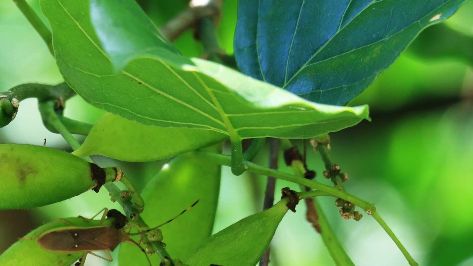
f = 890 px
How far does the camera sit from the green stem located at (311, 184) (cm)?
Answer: About 18.0cm.
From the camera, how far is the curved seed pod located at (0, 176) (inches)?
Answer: About 6.8in.
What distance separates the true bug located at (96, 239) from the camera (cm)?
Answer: About 18.1cm.
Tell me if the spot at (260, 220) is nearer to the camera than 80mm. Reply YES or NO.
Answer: NO.
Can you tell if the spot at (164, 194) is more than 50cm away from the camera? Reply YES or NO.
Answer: NO.
